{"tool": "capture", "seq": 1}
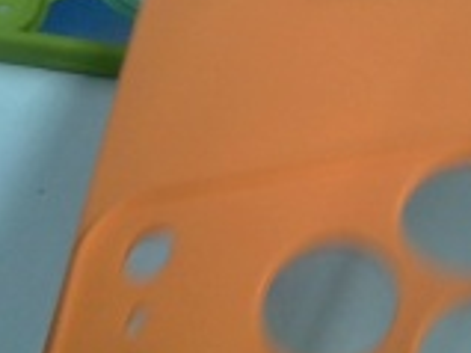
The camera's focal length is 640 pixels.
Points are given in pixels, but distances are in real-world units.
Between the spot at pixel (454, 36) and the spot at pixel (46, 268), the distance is 12.6 centimetres.
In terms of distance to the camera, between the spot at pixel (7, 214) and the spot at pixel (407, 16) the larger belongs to the spot at pixel (7, 214).
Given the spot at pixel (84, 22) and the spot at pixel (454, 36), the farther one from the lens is the spot at pixel (84, 22).
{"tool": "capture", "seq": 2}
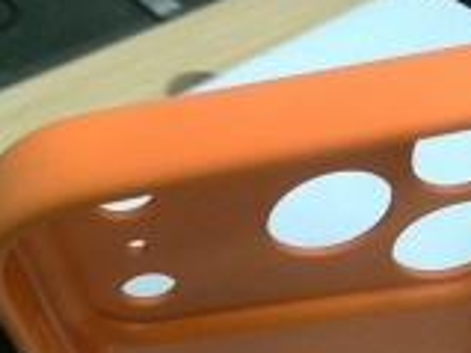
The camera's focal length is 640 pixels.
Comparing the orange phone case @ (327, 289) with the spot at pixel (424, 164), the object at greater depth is the spot at pixel (424, 164).
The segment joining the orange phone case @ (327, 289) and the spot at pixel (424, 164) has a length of 34.3 centimetres.
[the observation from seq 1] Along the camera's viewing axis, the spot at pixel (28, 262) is 18.3 centimetres out.
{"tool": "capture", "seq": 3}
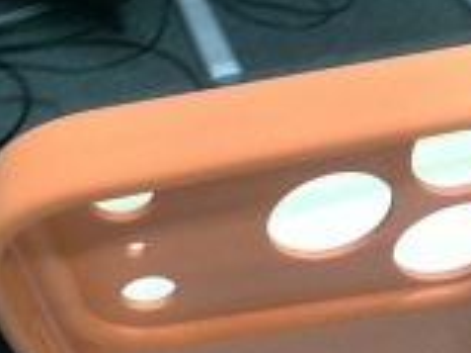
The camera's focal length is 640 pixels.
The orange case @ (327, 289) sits 8.6 centimetres from the camera.
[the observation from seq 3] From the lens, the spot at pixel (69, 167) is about 6.2 centimetres away.
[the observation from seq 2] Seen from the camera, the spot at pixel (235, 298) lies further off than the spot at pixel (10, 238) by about 2.4 centimetres.
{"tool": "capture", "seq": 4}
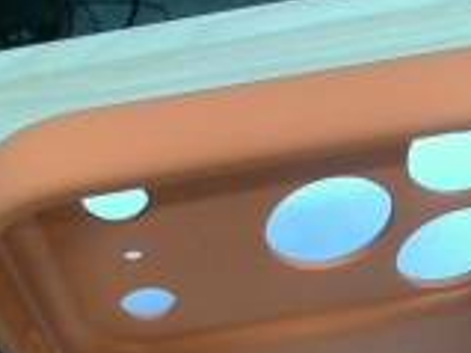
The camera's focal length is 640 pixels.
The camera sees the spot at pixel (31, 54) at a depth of 31.8 centimetres.
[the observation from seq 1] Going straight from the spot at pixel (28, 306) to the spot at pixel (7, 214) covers 2.8 centimetres.
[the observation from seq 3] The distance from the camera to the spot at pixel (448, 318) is 9.0 centimetres.
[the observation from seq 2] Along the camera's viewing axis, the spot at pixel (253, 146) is 6.0 centimetres out.
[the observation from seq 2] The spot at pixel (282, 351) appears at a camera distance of 9.3 centimetres.
